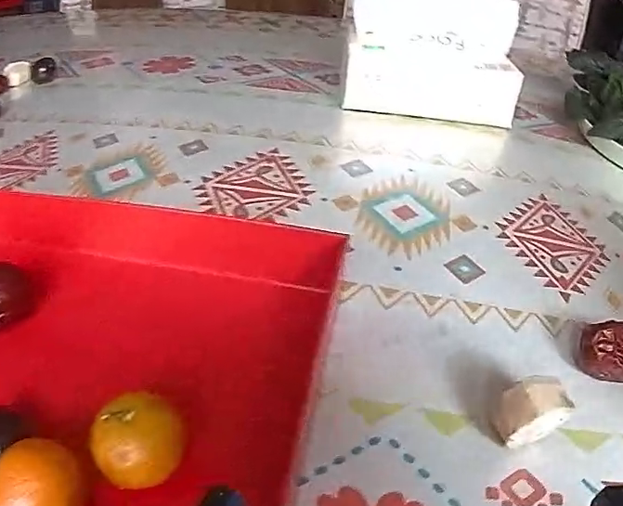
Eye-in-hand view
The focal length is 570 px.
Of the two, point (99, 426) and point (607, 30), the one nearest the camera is point (99, 426).
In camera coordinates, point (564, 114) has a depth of 0.504 m.
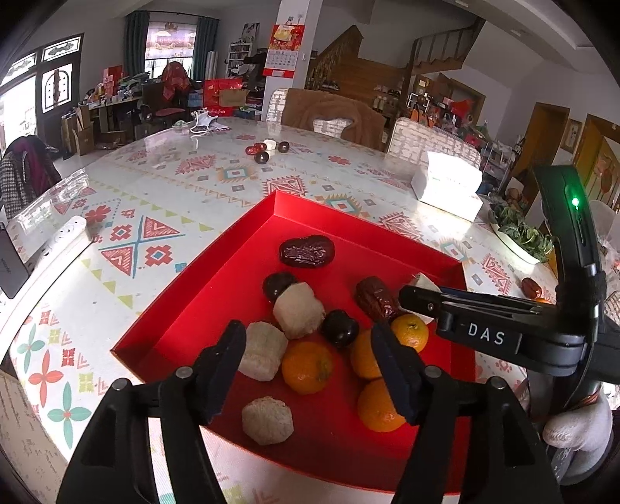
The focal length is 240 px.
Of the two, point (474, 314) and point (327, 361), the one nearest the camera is point (474, 314).
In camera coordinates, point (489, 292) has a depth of 0.259 m.
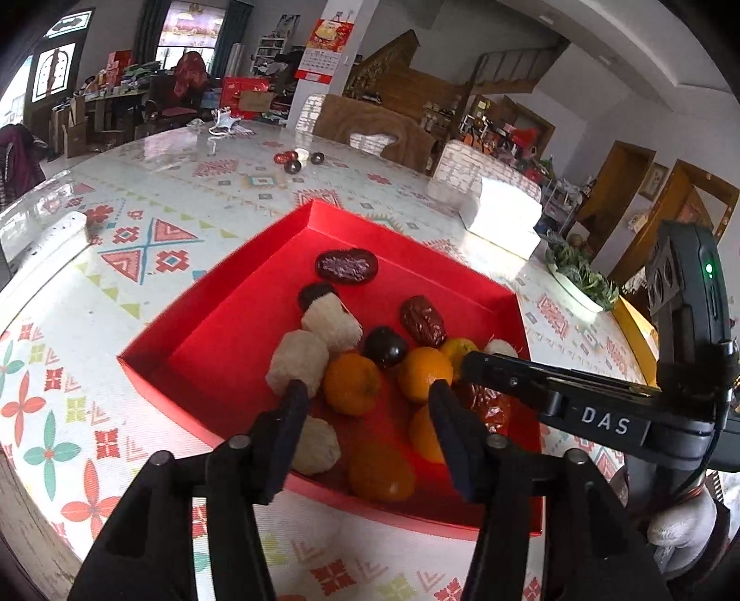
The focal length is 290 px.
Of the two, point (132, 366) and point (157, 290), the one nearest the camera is point (132, 366).
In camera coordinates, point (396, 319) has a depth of 0.230 m.
